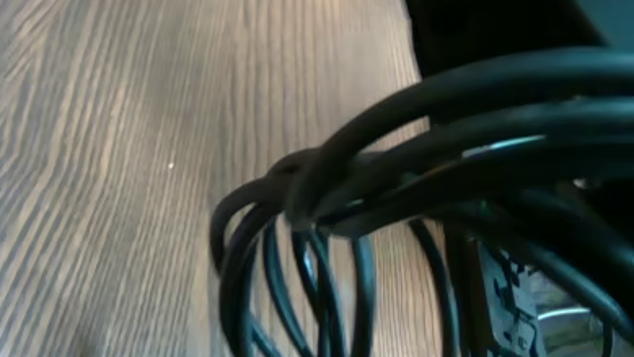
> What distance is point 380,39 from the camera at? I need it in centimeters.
48.9
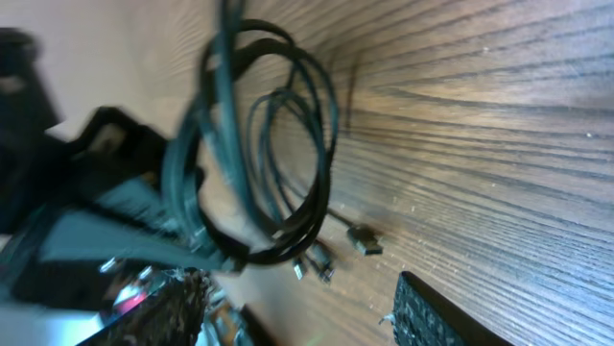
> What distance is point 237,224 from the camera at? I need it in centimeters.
45.2
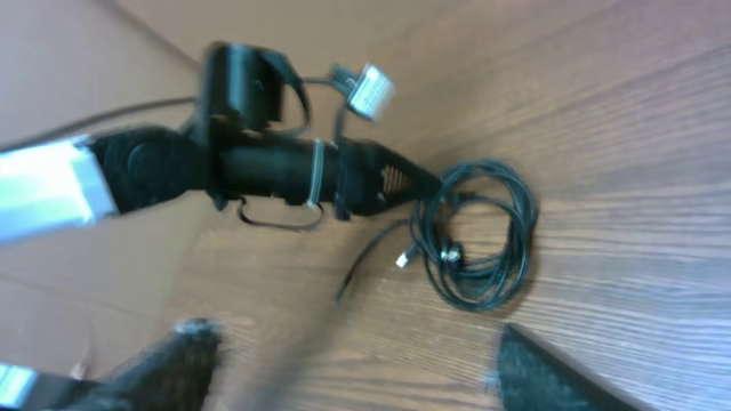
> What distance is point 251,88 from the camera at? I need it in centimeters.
29.3
